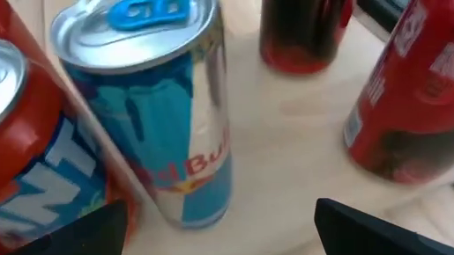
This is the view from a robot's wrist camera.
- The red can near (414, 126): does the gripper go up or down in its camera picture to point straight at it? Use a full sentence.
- In the gripper's camera frame, the direction toward the red can near (414, 126) is up.
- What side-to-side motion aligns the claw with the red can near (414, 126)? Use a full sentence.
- To line the gripper up with the red can near (414, 126), it needs to move 9.6 centimeters to the right.
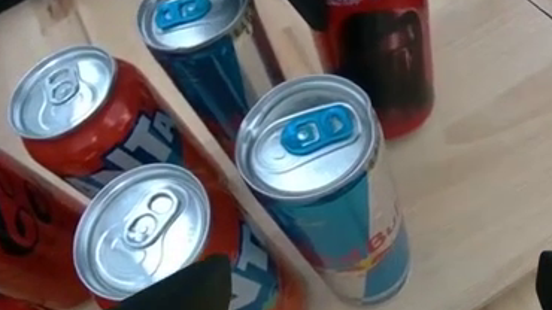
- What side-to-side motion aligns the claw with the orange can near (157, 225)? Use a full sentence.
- To line the gripper up with the orange can near (157, 225), it needs to move 7.9 centimeters to the left.
